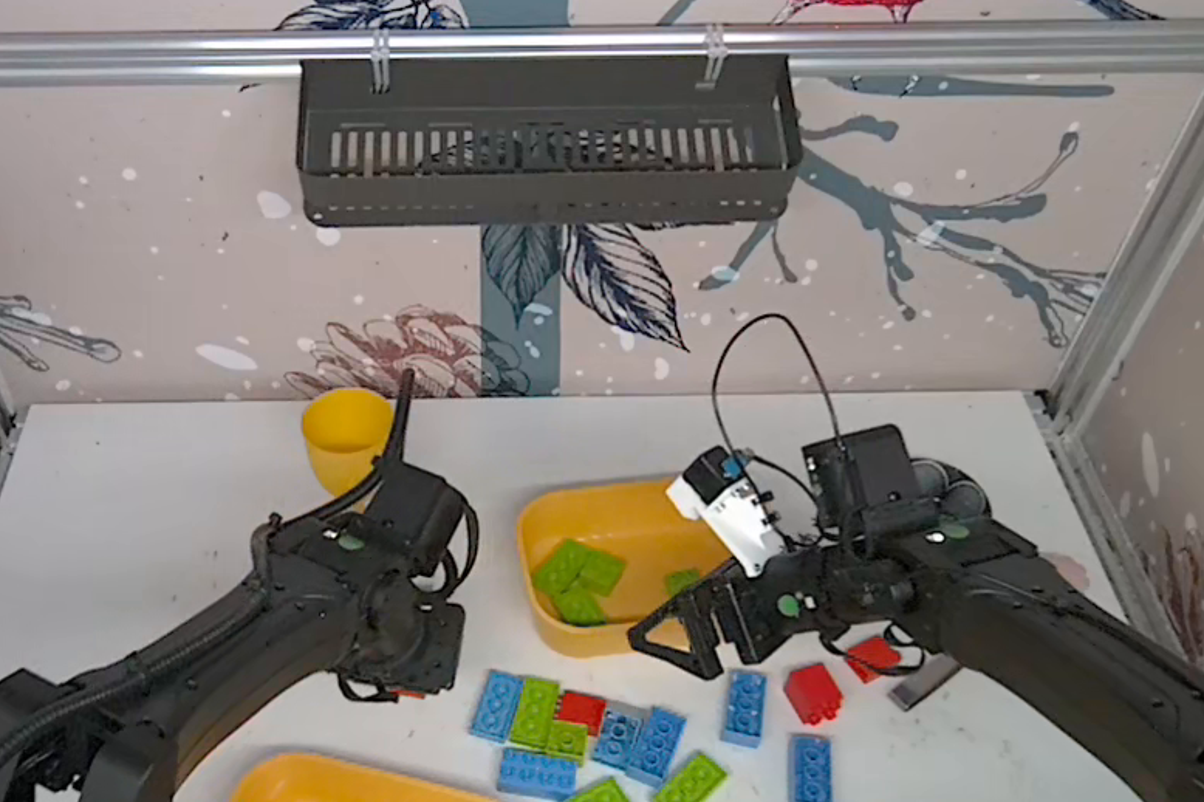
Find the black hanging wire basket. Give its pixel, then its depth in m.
(409, 143), 1.103 m
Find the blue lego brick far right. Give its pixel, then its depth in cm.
(810, 754), 95.6 cm
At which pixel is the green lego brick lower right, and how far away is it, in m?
(694, 779), 0.950 m
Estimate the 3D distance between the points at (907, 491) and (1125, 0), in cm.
55.9
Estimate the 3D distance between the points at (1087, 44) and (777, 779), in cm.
68.0
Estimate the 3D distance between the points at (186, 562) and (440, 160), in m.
0.469
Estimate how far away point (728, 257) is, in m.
1.170
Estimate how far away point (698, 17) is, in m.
0.970
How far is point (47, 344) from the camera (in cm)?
122.7
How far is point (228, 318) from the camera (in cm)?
121.0
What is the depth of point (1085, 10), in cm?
96.5
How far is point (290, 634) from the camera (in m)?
0.610
